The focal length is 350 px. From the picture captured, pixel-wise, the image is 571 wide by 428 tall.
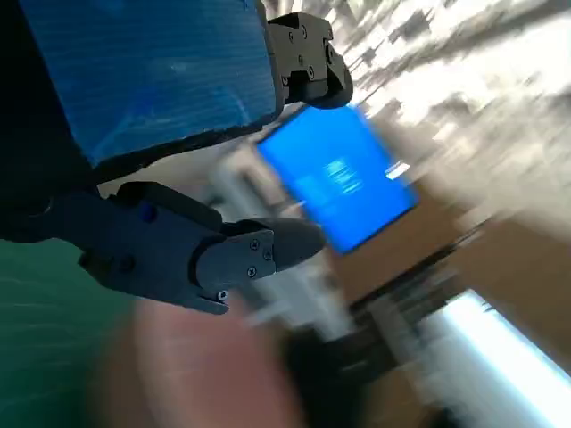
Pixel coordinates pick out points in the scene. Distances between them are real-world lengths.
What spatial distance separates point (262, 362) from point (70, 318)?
194 mm

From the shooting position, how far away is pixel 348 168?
1.304 metres

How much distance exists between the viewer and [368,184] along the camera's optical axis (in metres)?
1.329

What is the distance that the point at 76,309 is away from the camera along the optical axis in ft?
1.033

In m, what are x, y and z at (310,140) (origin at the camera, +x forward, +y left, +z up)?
(1.254, -0.095, 0.272)

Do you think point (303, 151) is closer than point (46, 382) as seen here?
No

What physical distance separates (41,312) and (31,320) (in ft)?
0.042

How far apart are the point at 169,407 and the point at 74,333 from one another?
0.150 meters

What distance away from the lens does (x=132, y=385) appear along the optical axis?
8.54 inches

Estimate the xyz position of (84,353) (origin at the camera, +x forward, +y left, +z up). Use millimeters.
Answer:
(295, 170, -117)

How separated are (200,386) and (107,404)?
13.3 cm

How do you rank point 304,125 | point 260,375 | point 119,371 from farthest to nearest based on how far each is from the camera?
point 304,125 → point 260,375 → point 119,371

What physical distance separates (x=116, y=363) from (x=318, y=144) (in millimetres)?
1112

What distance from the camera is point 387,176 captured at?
132.4cm

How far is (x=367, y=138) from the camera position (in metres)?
1.270

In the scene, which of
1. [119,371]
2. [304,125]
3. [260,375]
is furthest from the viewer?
[304,125]

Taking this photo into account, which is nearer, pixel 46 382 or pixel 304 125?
pixel 46 382

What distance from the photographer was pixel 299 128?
1.235 metres

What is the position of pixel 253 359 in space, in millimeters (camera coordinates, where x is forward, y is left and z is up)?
(379, 33, -156)

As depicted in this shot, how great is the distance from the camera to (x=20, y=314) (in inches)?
10.33

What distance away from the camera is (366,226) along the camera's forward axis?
4.551 feet

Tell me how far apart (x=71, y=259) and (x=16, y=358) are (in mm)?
125
